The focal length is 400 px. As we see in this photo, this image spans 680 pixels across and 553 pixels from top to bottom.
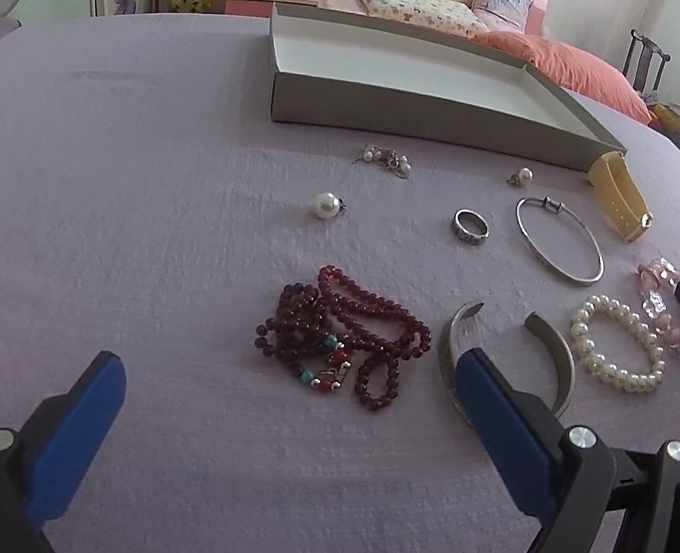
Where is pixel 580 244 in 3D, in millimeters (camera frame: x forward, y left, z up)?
(230, -161, 17)

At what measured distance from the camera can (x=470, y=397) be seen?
10.6 centimetres

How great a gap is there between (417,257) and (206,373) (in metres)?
0.11

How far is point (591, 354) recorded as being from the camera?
0.17m

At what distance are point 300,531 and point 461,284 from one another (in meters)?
0.13

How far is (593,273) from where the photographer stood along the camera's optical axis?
21.5cm

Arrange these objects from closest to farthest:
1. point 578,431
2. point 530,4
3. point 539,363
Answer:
point 578,431 → point 539,363 → point 530,4

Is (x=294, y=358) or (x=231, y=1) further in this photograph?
(x=231, y=1)

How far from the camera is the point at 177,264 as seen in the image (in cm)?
15.4

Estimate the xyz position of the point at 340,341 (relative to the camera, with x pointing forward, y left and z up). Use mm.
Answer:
(142, 0, -23)

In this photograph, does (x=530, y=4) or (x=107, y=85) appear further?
(x=530, y=4)

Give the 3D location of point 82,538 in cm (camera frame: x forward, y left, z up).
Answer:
(8.2, 7.3, -8.1)

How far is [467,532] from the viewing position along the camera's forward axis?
11.1cm

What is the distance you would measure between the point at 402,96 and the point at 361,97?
27 millimetres

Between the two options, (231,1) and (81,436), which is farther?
(231,1)

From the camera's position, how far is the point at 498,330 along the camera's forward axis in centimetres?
17.0

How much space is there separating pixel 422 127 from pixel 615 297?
0.17 metres

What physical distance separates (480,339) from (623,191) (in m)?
0.25

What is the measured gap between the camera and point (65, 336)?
12.1cm

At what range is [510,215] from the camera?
0.23m

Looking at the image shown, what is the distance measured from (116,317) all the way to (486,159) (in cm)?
25.5

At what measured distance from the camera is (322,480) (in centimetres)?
11.5

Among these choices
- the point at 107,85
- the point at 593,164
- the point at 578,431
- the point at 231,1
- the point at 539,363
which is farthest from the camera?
the point at 231,1
